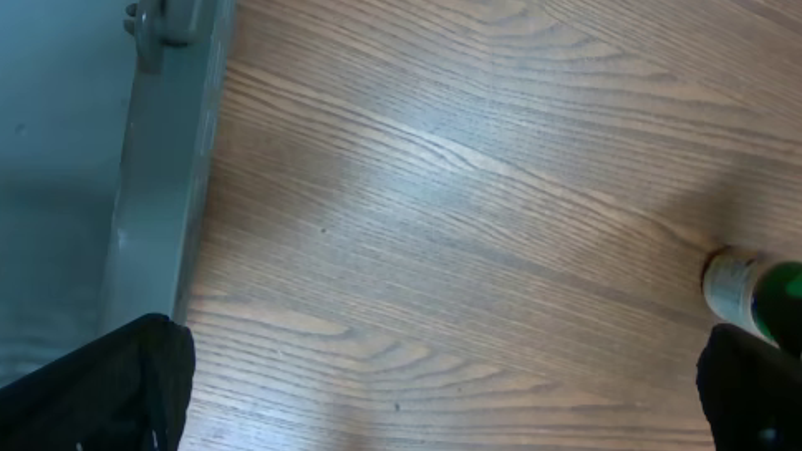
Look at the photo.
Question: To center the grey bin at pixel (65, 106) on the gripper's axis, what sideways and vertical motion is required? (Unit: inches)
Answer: 10.0 left, then 2.2 down

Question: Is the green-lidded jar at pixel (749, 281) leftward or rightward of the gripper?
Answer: right

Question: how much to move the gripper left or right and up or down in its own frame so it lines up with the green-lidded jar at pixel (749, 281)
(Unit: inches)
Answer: 9.6 right, then 8.0 down

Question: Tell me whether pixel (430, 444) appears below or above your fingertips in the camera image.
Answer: below

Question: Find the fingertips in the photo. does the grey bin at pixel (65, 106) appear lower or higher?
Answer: higher

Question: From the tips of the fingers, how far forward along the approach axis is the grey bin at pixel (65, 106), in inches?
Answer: 10.5

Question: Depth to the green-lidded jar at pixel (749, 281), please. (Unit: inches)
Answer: 16.7

